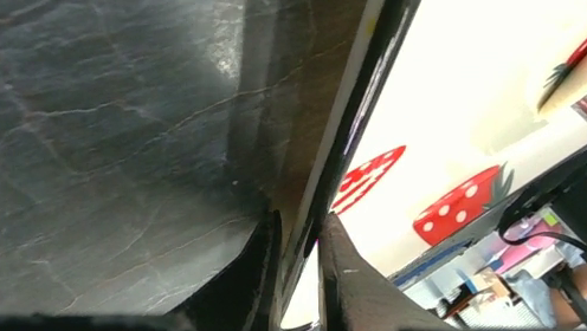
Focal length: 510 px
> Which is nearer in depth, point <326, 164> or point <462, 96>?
point <326, 164>
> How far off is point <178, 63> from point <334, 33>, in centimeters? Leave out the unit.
3.2
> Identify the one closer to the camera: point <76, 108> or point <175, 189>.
point <76, 108>
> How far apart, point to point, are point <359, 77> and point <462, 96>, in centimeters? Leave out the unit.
7.6
